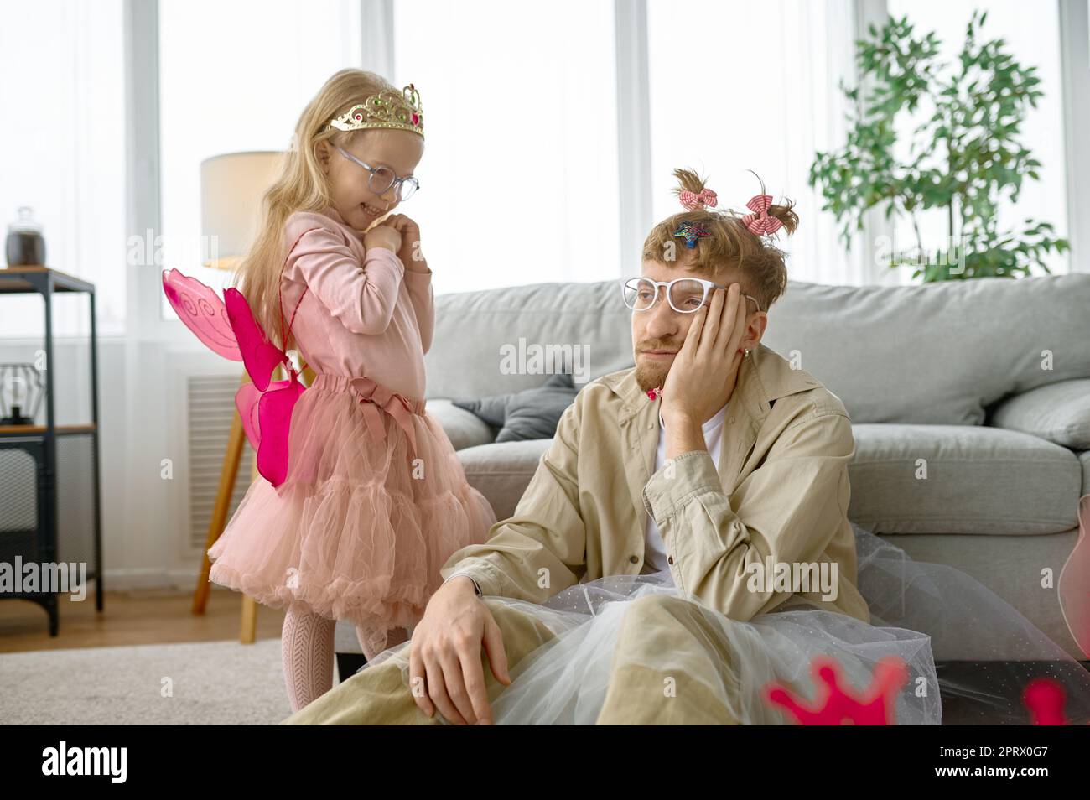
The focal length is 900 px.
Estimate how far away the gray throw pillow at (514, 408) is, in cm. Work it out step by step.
Edge pixels: (455, 406), (572, 377)
Actual span ≈ 31.6 cm
Span in pixels = √((572 − 455)² + (406 − 377)²) = 121 px
Depth = focal length × actual span / span in pixels = 900 × 31.6 / 121 = 235.0 cm
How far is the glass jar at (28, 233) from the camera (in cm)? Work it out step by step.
Edge pixels: (25, 206), (25, 267)
Actual span ≈ 19.4 cm
Span in pixels = 267 − 206 = 61 px
Depth = focal length × actual span / span in pixels = 900 × 19.4 / 61 = 286.2 cm
